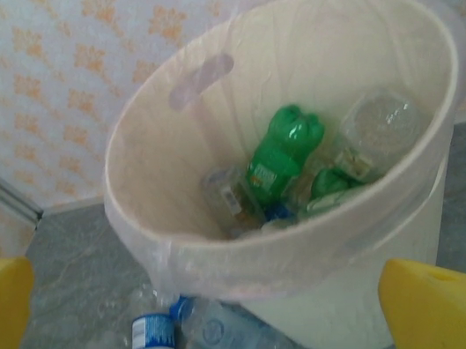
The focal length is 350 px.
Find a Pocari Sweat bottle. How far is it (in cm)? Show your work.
Position in the image: (152, 322)
Edges: (132, 323), (172, 321)
Size in the image = sqrt((172 - 132)**2 + (323 - 321)**2) = 40 px
True size ~ 5.3 cm
Distance from the camera = focal length * true size / size in the image = 350 * 5.3 / 40 = 46.4 cm
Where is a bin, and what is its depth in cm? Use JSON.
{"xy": [330, 38], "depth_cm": 33.3}
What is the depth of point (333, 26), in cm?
32.3
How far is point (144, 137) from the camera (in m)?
0.34
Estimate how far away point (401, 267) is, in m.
0.09
